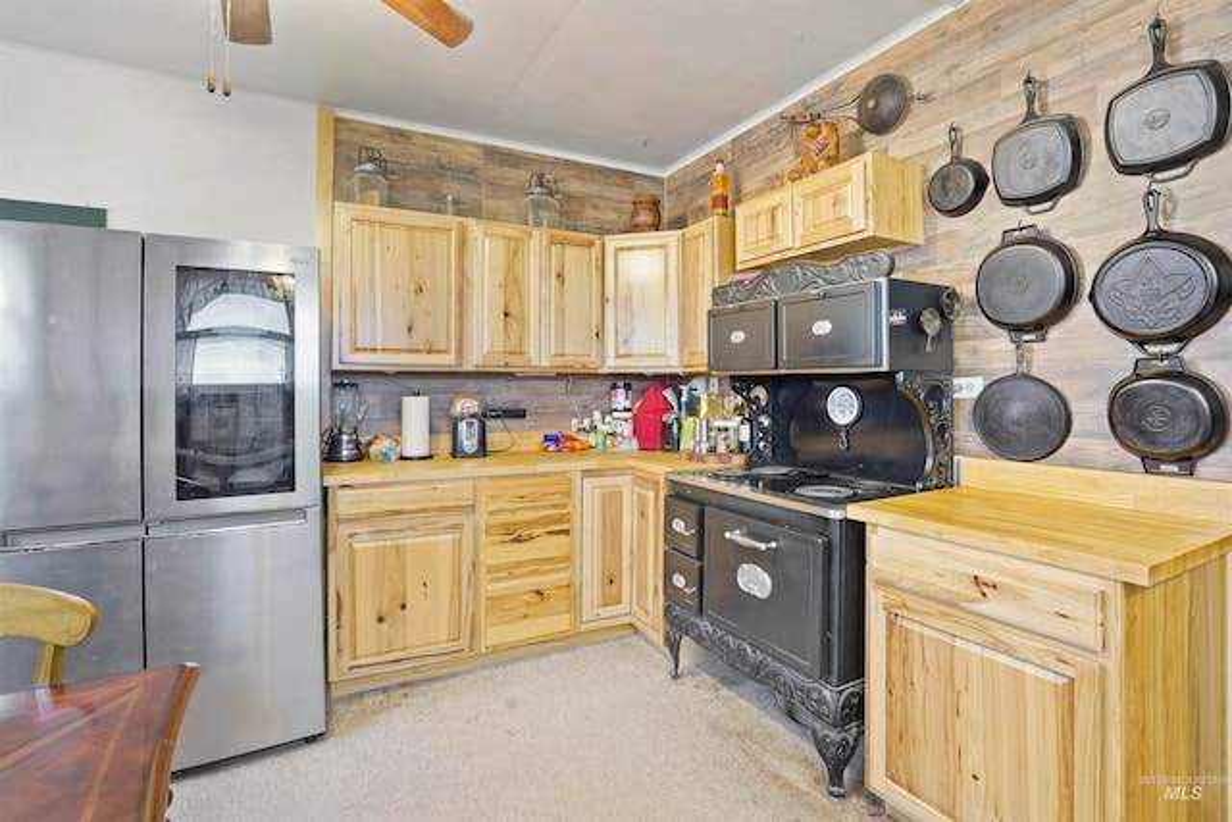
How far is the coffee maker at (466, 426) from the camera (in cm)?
310.0
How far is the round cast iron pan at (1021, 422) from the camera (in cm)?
195.8
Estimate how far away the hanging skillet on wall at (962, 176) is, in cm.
215.6
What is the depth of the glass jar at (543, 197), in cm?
331.8
